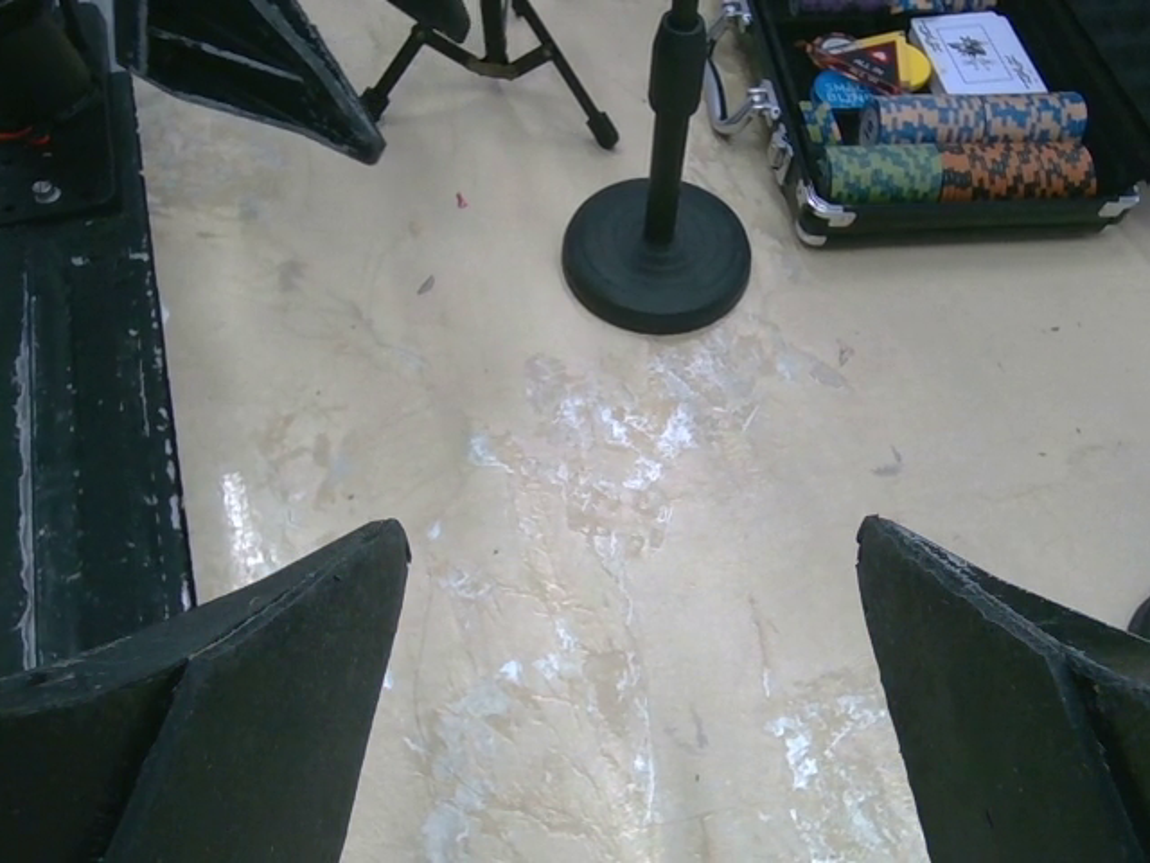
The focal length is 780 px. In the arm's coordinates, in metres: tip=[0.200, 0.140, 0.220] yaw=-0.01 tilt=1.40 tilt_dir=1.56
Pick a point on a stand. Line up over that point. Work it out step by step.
Stand: pixel (656, 241)
Going straight down, the gripper lands at: (603, 785)
Gap right in the picture: about 0.021 m
Gap up in the picture: about 0.276 m
Picture right, in the arm's axes = (cos(yaw), sin(yaw)) = (cos(-0.01), sin(-0.01)) = (1.000, -0.010)
Picture up, in the arm's axes = (-sin(yaw), cos(yaw)) = (0.010, 1.000)
Move = gap right * picture right + gap up * picture up = 0.021 * (1.000, -0.010) + 0.276 * (0.010, 1.000) = (0.024, 0.276) m
Goal = tip + move = (0.200, 0.140) + (0.024, 0.276) = (0.224, 0.416) m
Length of the move = sqrt(0.024^2 + 0.276^2) = 0.277 m
Lined up before moving (within 0.02 m)? 0.277 >= 0.02, so no
